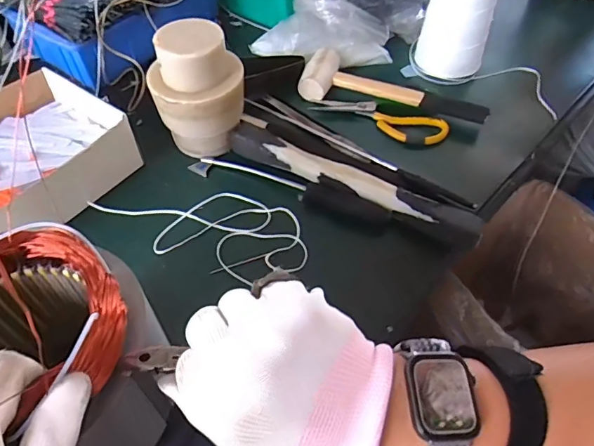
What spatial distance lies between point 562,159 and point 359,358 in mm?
1021

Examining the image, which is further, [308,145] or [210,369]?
[308,145]

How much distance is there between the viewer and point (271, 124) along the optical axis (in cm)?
63.7

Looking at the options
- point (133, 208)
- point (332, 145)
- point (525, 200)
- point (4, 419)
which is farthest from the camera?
point (525, 200)

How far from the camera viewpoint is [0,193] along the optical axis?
0.496 metres

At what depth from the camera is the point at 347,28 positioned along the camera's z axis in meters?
0.687

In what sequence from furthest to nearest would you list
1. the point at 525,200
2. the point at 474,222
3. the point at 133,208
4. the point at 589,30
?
the point at 525,200
the point at 589,30
the point at 133,208
the point at 474,222

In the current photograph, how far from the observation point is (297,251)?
0.496 metres

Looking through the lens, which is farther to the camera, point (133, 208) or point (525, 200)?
point (525, 200)

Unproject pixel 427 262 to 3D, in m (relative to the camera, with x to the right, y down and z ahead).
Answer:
(0.147, 0.044, 0.521)

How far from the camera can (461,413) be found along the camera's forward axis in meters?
0.237

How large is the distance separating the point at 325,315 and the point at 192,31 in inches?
15.09

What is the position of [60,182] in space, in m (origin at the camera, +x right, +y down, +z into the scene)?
(-0.263, -0.046, 0.503)

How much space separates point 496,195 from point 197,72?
0.397 metres

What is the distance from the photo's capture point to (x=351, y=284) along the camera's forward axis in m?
0.551

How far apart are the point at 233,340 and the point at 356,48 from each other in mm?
595

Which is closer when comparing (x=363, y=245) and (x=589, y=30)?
(x=363, y=245)

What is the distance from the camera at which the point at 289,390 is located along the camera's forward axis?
0.216 meters

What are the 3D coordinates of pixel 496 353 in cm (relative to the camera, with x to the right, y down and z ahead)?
(11.5, 7.5, 26.6)

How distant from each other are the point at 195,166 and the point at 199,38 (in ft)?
0.540

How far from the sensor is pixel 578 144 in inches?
39.90

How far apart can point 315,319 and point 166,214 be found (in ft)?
1.166

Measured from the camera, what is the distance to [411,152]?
2.013 ft
